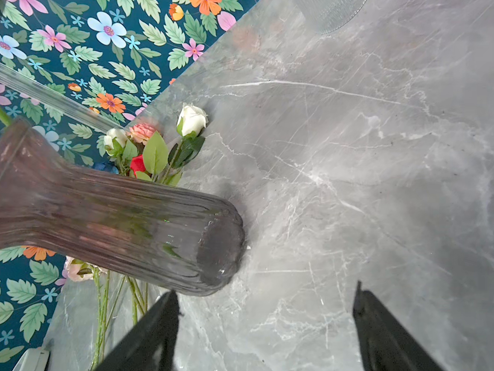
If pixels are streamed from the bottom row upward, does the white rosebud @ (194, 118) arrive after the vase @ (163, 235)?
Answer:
yes
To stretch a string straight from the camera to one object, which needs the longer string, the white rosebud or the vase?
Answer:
the white rosebud
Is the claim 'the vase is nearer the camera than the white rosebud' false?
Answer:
no
